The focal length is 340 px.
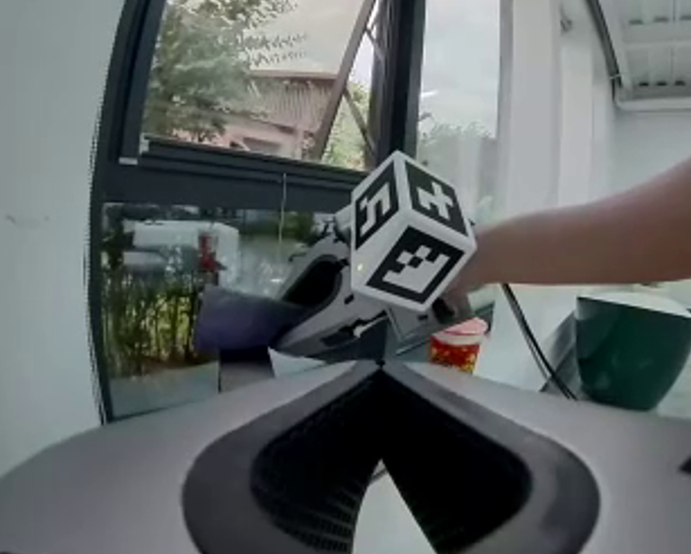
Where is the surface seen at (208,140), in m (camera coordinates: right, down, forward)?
(-0.303, -0.283, 0.671)

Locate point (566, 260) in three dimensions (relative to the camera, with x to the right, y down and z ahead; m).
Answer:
(0.167, -0.007, 0.229)

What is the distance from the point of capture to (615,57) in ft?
7.59

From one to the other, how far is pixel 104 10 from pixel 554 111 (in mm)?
1694

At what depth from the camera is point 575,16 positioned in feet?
5.60

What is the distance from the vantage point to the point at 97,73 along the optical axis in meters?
0.28

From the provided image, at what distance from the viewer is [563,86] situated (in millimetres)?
1957

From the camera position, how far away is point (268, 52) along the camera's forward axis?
0.70m

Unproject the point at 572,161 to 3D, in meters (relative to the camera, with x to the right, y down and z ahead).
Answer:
(1.658, -0.791, 2.046)

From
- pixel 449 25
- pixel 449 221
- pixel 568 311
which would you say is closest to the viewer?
pixel 449 221

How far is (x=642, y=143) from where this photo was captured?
300.0cm

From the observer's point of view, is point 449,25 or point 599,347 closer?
point 449,25

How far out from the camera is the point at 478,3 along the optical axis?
1325mm

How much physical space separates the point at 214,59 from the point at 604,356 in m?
2.33

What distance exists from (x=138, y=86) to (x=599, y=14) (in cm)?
322.7

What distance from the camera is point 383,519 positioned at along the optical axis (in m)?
0.35

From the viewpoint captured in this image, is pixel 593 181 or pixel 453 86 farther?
pixel 593 181

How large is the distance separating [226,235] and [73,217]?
603 millimetres

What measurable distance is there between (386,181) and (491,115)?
1.84m

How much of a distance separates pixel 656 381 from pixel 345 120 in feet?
7.13

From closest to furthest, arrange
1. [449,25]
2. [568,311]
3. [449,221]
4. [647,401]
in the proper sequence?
[449,221], [449,25], [647,401], [568,311]

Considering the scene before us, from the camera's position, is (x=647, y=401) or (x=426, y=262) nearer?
(x=426, y=262)

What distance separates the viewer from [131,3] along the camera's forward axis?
0.40 meters
